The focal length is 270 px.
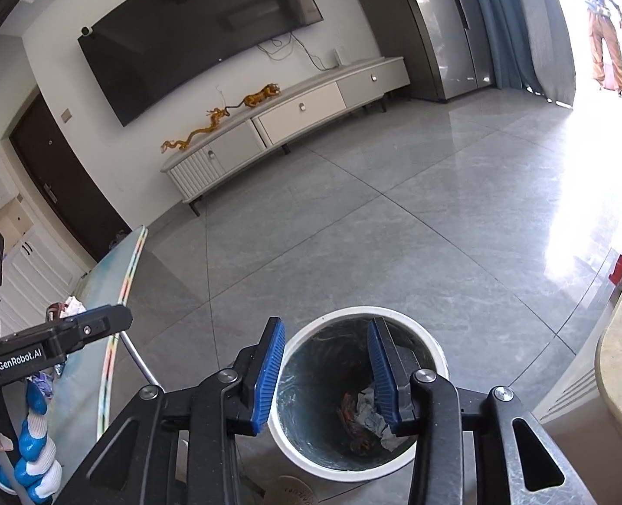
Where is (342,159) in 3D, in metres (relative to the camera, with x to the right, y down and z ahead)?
(0.162, -0.486, 1.330)

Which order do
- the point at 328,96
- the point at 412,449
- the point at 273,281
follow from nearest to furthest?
the point at 412,449
the point at 273,281
the point at 328,96

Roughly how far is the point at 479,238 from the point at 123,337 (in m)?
0.875

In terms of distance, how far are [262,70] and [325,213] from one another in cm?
123.1

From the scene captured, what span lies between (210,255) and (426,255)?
3.055 ft

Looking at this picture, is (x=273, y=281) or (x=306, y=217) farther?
(x=306, y=217)

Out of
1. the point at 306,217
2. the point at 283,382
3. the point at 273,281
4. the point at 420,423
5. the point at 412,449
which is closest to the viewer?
the point at 420,423

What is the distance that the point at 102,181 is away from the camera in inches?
57.92

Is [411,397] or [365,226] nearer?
[411,397]

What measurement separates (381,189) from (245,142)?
0.924 meters

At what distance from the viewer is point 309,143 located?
1.695 meters

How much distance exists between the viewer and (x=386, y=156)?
1.185m

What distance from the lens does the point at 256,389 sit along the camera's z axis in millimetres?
77

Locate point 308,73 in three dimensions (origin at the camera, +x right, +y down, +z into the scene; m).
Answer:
(-0.037, -1.263, 1.591)

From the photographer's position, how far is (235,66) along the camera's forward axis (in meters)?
1.405

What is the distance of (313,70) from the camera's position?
1588 mm

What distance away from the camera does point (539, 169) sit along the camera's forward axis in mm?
713

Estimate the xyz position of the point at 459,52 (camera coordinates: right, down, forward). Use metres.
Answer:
(0.958, -1.341, 1.196)

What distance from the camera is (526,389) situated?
1.138ft

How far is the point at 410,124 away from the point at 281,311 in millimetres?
1272

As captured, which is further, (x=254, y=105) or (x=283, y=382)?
(x=254, y=105)

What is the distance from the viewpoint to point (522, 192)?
68.6 cm

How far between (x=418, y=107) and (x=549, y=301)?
1.560 m
